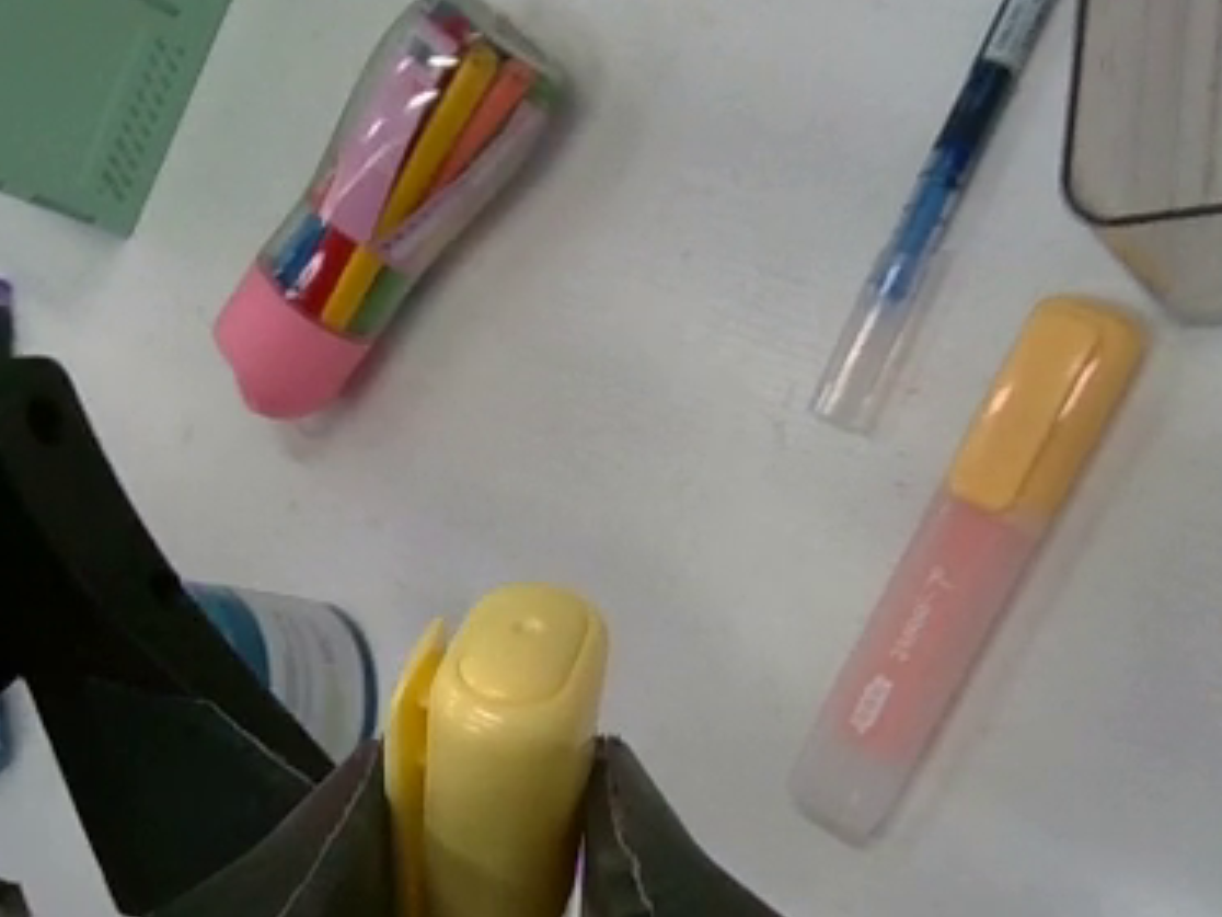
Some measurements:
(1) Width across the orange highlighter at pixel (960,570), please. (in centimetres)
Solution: It's about 2.5 centimetres across.
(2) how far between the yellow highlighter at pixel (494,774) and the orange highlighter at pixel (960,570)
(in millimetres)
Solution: 178 millimetres or so.
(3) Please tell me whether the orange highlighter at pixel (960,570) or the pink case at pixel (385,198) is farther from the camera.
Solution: The pink case is deeper.
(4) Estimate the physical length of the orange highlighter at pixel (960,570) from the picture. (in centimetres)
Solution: I'd guess 12.2 centimetres.
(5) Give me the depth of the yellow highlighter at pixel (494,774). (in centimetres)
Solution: 11.2 centimetres, roughly.
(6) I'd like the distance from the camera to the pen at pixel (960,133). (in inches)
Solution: Depth: 11.0 inches.
